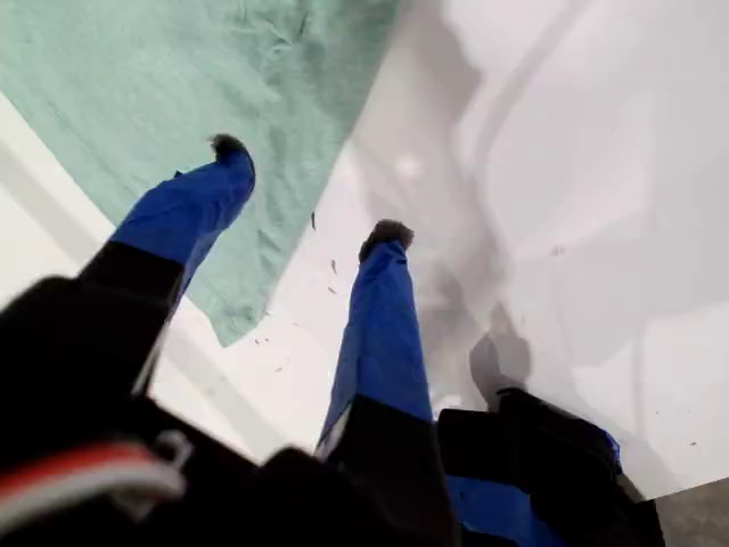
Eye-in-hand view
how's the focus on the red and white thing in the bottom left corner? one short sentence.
it's blurry and out of focus.

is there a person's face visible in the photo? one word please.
no

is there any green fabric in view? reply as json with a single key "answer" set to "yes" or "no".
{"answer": "yes"}

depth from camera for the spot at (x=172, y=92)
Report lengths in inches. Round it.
12

